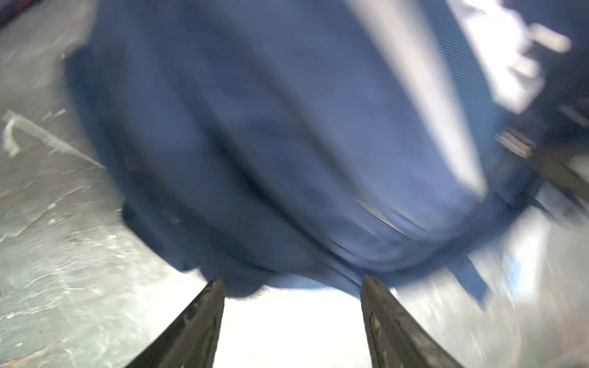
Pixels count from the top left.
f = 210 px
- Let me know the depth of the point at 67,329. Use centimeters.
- Estimated at 14.3 centimeters.
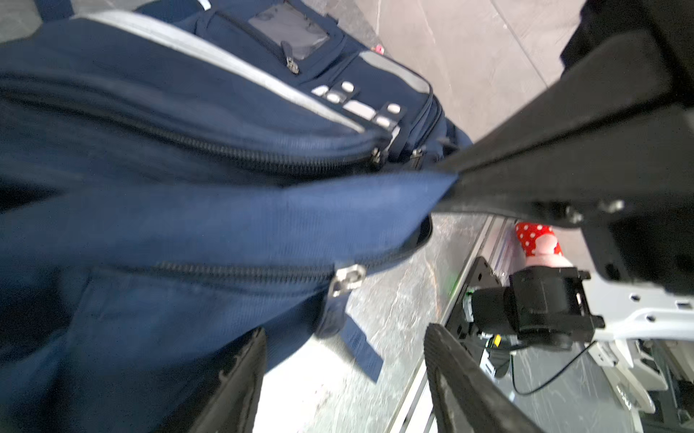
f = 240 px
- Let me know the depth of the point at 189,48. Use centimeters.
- Estimated at 13.4 centimeters.
